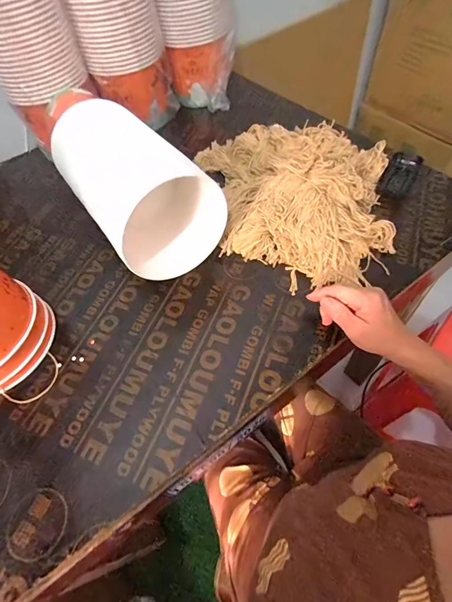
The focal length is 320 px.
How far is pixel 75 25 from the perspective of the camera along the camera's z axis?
57.2cm

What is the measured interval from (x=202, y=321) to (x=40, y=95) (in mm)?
519

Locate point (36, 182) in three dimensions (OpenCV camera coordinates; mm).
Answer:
(-412, -256, 700)

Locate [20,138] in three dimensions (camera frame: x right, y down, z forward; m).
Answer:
(-0.481, -0.381, 0.755)

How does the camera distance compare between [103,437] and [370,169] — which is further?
[370,169]

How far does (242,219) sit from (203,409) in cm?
31.1

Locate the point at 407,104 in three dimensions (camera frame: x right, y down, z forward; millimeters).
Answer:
(763, -825, 1352)

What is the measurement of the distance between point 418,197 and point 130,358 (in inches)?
21.52

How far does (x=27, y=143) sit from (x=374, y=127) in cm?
138.3

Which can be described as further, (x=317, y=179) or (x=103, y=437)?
(x=317, y=179)

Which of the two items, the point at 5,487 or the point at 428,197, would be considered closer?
the point at 5,487

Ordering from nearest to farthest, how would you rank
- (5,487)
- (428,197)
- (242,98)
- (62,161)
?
(5,487)
(62,161)
(428,197)
(242,98)

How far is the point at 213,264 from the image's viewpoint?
0.522 meters

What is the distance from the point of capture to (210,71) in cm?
72.9

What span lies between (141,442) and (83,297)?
24.9cm

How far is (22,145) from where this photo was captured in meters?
0.766

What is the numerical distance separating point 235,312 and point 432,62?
1436mm

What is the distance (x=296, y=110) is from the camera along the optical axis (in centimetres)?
80.6

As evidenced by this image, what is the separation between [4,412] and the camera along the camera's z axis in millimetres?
413

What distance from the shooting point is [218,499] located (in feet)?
1.809

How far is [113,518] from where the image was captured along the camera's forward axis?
338mm

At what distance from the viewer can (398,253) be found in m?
0.501

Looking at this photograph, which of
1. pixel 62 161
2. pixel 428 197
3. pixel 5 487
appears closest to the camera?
pixel 5 487
